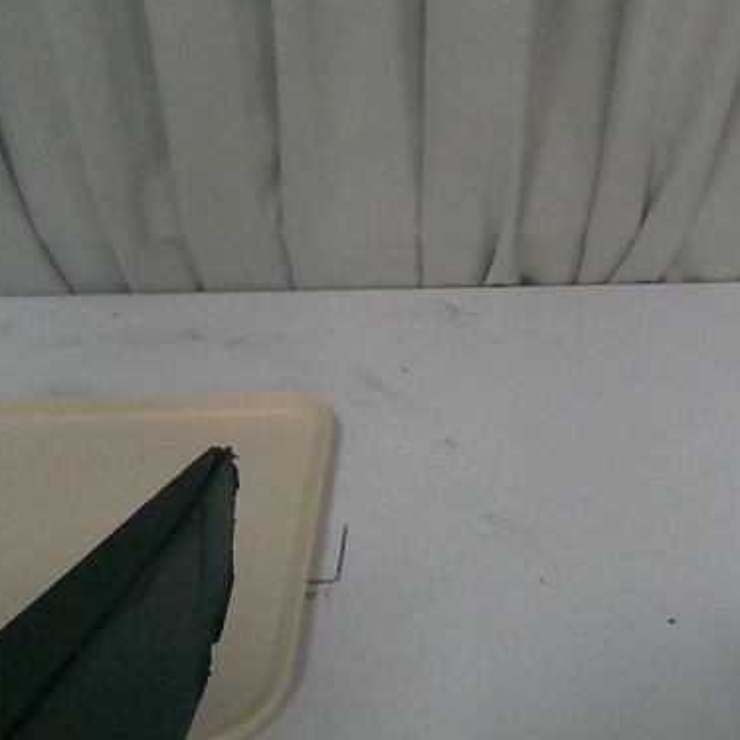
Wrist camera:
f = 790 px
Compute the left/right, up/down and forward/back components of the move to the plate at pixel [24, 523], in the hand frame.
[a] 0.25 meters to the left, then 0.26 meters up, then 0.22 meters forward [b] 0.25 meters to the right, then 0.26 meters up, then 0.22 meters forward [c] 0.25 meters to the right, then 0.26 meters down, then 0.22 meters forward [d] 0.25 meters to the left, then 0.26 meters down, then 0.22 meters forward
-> [d]
